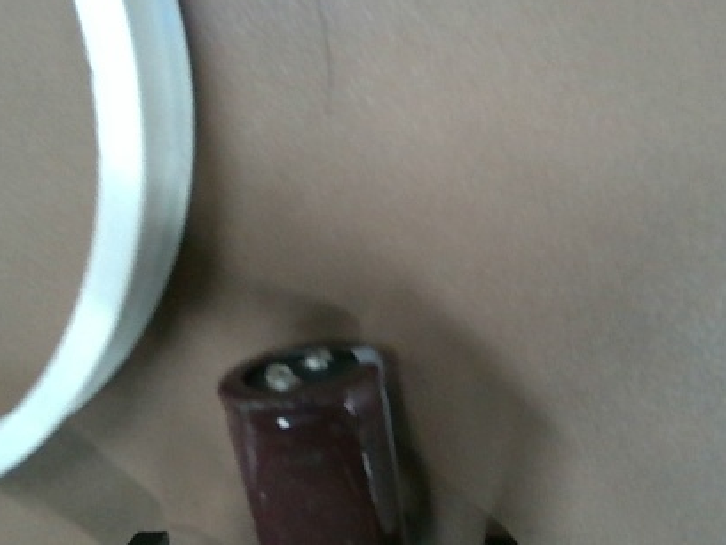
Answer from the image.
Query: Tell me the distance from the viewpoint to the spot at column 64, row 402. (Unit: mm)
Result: 123 millimetres
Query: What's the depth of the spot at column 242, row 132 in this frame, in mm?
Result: 130 millimetres
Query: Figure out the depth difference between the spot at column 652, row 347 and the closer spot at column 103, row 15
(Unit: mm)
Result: 26 millimetres
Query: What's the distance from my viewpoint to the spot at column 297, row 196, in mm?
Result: 131 millimetres
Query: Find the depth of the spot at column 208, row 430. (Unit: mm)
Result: 145 millimetres
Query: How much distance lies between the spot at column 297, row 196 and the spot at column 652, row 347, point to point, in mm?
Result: 74 millimetres
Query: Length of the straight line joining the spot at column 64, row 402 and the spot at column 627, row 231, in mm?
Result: 107 millimetres
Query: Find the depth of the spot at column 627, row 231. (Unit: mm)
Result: 126 millimetres
